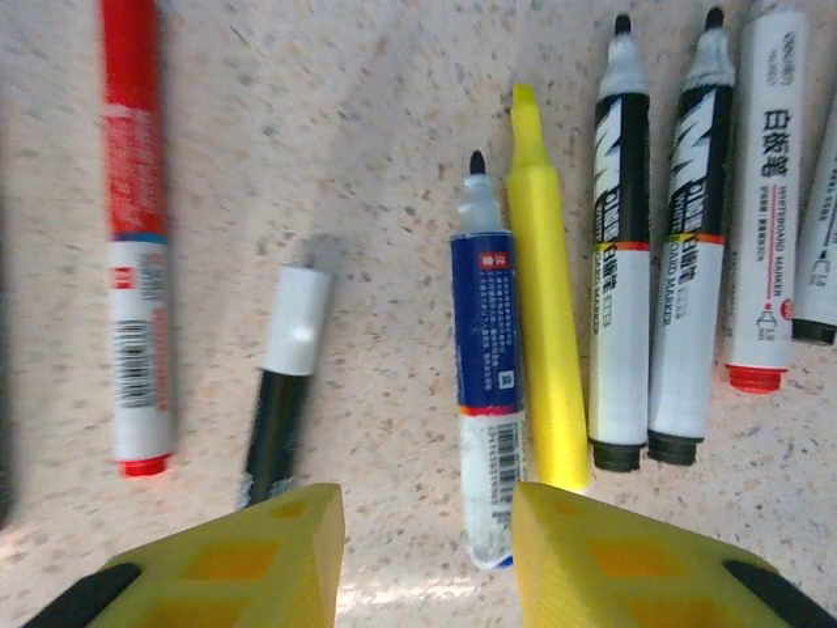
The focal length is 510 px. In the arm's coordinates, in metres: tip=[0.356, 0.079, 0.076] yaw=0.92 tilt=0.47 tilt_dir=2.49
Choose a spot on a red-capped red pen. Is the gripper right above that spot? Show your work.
Red-capped red pen: at (135, 236)
Where the gripper would land: (427, 431)
Gap right in the picture ~ -0.084 m
Gap up in the picture ~ 0.061 m
Picture right, in the arm's axes = (cos(yaw), sin(yaw)) = (cos(0.92), sin(0.92)) = (0.606, 0.796)
Picture up, in the arm's axes = (-sin(yaw), cos(yaw)) = (-0.796, 0.606)
Move = gap right * picture right + gap up * picture up = -0.084 * (0.606, 0.796) + 0.061 * (-0.796, 0.606) = (-0.099, -0.030) m
Target = tip + move = (0.356, 0.079) + (-0.099, -0.030) = (0.257, 0.049) m
Length of the move = sqrt((-0.099)**2 + (-0.030)**2) = 0.103 m
Lined up (within 0.02 m)? 0.103 >= 0.02, so no
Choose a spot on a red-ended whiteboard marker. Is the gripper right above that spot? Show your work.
Red-ended whiteboard marker: at (765, 196)
Where the gripper would land: (427, 431)
Gap right in the picture ~ 0.096 m
Gap up in the picture ~ 0.068 m
Picture right, in the arm's axes = (cos(yaw), sin(yaw)) = (cos(0.92), sin(0.92)) = (0.606, 0.796)
Picture up, in the arm's axes = (-sin(yaw), cos(yaw)) = (-0.796, 0.606)
Move = gap right * picture right + gap up * picture up = 0.096 * (0.606, 0.796) + 0.068 * (-0.796, 0.606) = (0.004, 0.118) m
Target = tip + move = (0.356, 0.079) + (0.004, 0.118) = (0.360, 0.197) m
Length of the move = sqrt(0.004**2 + 0.118**2) = 0.118 m
Lined up (within 0.02 m)? 0.118 >= 0.02, so no
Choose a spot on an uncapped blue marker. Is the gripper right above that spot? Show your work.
Uncapped blue marker: at (488, 380)
Where the gripper would land: (427, 431)
Gap right in the picture ~ 0.017 m
Gap up in the picture ~ 0.018 m
Picture right, in the arm's axes = (cos(yaw), sin(yaw)) = (cos(0.92), sin(0.92)) = (0.606, 0.796)
Picture up, in the arm's axes = (-sin(yaw), cos(yaw)) = (-0.796, 0.606)
Move = gap right * picture right + gap up * picture up = 0.017 * (0.606, 0.796) + 0.018 * (-0.796, 0.606) = (-0.004, 0.024) m
Target = tip + move = (0.356, 0.079) + (-0.004, 0.024) = (0.352, 0.103) m
Length of the move = sqrt((-0.004)**2 + 0.024**2) = 0.024 m
Lined up (within 0.02 m)? 0.024 >= 0.02, so no
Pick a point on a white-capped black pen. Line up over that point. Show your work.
White-capped black pen: at (281, 393)
Where the gripper would land: (427, 431)
Gap right in the picture ~ -0.042 m
Gap up in the picture ~ 0.014 m
Picture right, in the arm's axes = (cos(yaw), sin(yaw)) = (cos(0.92), sin(0.92)) = (0.606, 0.796)
Picture up, in the arm's axes = (-sin(yaw), cos(yaw)) = (-0.796, 0.606)
Move = gap right * picture right + gap up * picture up = -0.042 * (0.606, 0.796) + 0.014 * (-0.796, 0.606) = (-0.037, -0.025) m
Target = tip + move = (0.356, 0.079) + (-0.037, -0.025) = (0.319, 0.054) m
Length of the move = sqrt((-0.037)**2 + (-0.025)**2) = 0.045 m
Lined up before moving (within 0.02 m)? 0.045 >= 0.02, so no
